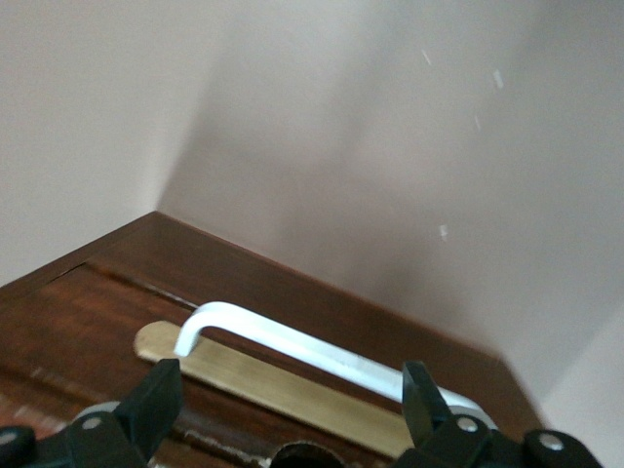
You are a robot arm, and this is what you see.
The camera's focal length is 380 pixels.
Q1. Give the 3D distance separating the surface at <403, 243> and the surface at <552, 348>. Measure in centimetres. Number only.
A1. 17.1

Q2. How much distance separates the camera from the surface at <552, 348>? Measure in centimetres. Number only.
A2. 33.9

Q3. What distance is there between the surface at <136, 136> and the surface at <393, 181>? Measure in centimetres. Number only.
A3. 21.3

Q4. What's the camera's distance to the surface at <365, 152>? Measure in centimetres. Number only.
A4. 29.7

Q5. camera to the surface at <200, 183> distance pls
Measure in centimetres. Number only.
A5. 31.7

